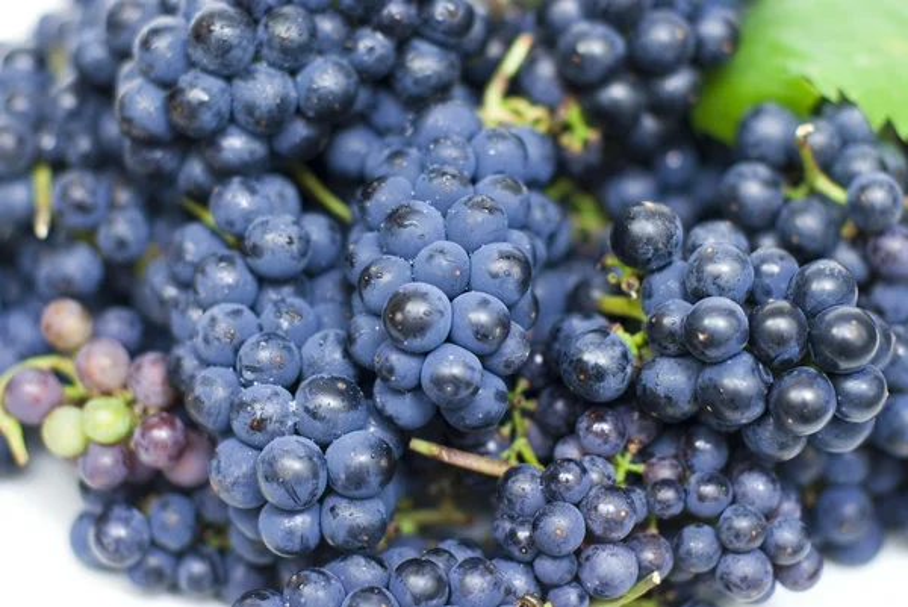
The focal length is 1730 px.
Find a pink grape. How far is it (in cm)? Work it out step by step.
Pixel: (159, 441)
Edge pixels: (149, 465), (171, 415)
Size in the image = √((171 − 149)² + (465 − 415)²) = 55 px
Actual size ≈ 1.2 cm
Depth = focal length × actual size ÷ size in the image = 1730 × 1.2 ÷ 55 = 37.7 cm
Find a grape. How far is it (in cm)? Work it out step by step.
Pixel: (734, 389)
Edge pixels: (702, 410), (766, 370)
Size in the image = √((766 − 702)² + (410 − 370)²) = 75 px
Actual size ≈ 1.6 cm
Depth = focal length × actual size ÷ size in the image = 1730 × 1.6 ÷ 75 = 36.9 cm
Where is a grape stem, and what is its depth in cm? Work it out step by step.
Pixel: (459, 457)
Edge pixels: (409, 445), (506, 471)
Size in the image = √((506 − 409)² + (471 − 445)²) = 100 px
Actual size ≈ 2.2 cm
Depth = focal length × actual size ÷ size in the image = 1730 × 2.2 ÷ 100 = 38.1 cm
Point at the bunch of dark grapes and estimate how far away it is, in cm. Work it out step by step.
Pixel: (450, 268)
Edge pixels: (426, 423), (474, 111)
Size in the image = √((474 − 426)² + (423 − 111)²) = 316 px
Actual size ≈ 6.7 cm
Depth = focal length × actual size ÷ size in the image = 1730 × 6.7 ÷ 316 = 36.7 cm
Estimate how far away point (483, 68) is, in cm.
43.3
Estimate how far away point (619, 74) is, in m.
0.423
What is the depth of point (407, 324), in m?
0.352
